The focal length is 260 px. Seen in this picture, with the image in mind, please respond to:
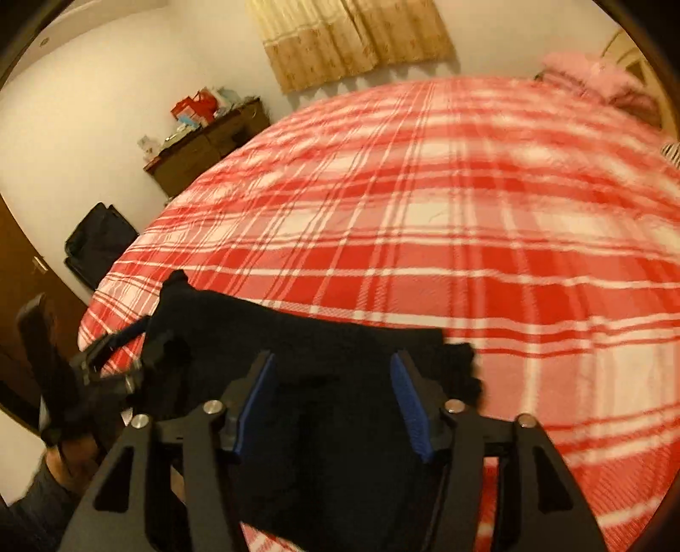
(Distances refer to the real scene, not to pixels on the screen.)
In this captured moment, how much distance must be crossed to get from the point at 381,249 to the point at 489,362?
0.443 feet

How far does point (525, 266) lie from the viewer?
0.510 ft

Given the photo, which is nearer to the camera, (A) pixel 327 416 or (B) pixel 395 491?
(B) pixel 395 491

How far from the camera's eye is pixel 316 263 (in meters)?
0.248

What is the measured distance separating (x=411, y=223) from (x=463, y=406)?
0.195 meters

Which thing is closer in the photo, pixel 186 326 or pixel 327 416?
pixel 327 416

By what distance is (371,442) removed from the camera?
10.8 cm

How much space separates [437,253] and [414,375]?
0.133 m

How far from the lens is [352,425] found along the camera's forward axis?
117mm

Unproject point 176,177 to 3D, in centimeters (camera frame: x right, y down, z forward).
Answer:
(-125.7, -90.9, 168.4)

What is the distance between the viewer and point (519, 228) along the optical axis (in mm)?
180

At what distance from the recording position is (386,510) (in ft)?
0.280

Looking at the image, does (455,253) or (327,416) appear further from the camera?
(455,253)

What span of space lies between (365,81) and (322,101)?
0.919 metres

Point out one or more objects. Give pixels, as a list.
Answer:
- black bag (98, 246)
- pants (323, 353)

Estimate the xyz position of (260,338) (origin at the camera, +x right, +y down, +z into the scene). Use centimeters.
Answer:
(-4.9, 3.3, 17.0)

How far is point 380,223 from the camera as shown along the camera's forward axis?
9.91 inches

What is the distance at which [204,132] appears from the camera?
5.335 ft
